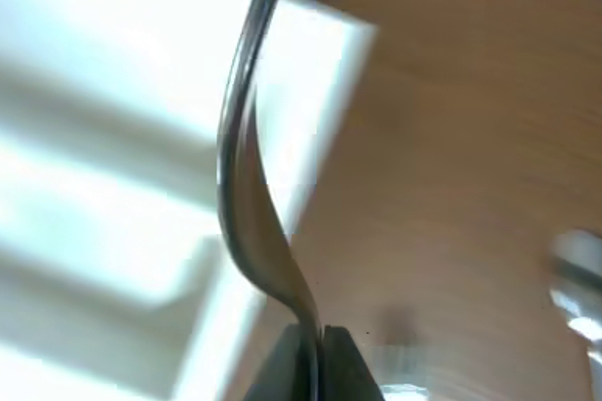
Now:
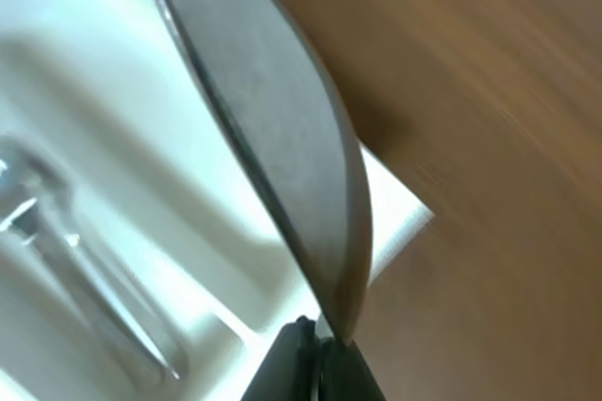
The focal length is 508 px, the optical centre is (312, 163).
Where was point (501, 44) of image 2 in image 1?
out of view
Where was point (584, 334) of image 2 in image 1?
[590, 118]
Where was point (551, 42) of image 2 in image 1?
out of view
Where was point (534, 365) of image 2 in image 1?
[548, 169]
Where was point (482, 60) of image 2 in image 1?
out of view
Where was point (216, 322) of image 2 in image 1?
[204, 241]
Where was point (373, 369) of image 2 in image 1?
[380, 231]
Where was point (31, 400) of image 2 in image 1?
[61, 377]
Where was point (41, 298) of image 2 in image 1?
[31, 280]
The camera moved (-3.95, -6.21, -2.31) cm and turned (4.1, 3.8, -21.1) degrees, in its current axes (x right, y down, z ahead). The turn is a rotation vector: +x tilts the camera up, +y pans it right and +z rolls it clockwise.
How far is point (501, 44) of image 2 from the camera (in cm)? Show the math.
In image 1: out of view, so can't triangulate
Estimated depth ≈ 34.6 cm
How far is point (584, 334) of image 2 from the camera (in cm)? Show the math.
In image 1: (590, 118)
Lens distortion: small
Without the rotation = (590, 118) rotated by (-4.1, -3.8, 21.1) degrees = (540, 248)
Disparity in y = 248 - 334 = -86 px
Pixels from centre = 248 - 163 = 85 px
Depth = (focal length · move down - pixels from centre · move ahead) / disparity = (508 · (-6.21) - 85 · (-2.31)) / (-86) = (-3154.68 - (-196.35)) / (-86) = -2958.33 / (-86) = 34.4 cm
